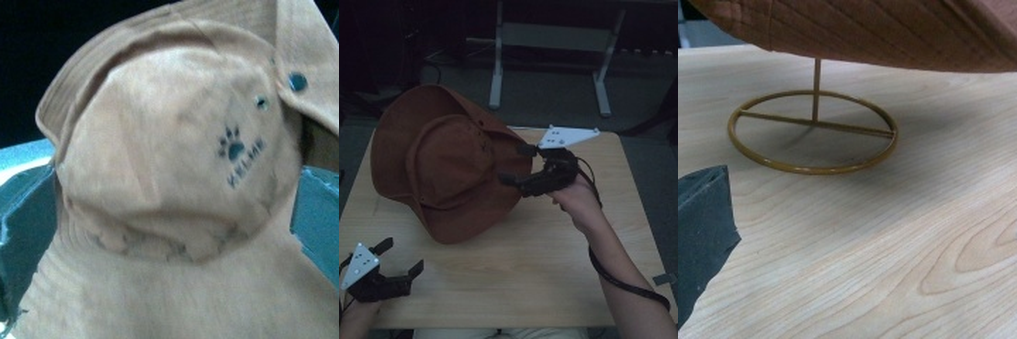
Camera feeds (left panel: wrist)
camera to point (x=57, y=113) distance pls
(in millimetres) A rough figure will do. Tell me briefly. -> I'd say 307mm.
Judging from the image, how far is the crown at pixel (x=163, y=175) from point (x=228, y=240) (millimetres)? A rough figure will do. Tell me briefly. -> About 63mm.
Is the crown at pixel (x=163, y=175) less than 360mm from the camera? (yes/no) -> yes
